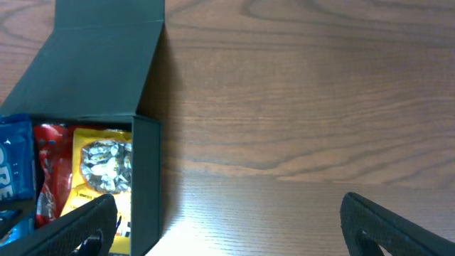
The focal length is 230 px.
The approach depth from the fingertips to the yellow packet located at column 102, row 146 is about 202 mm.
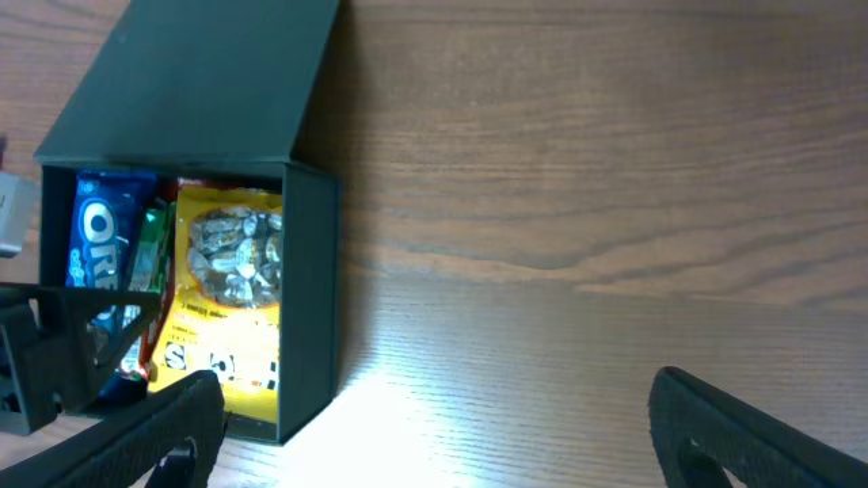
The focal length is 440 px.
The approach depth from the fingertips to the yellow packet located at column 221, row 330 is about 174 mm.
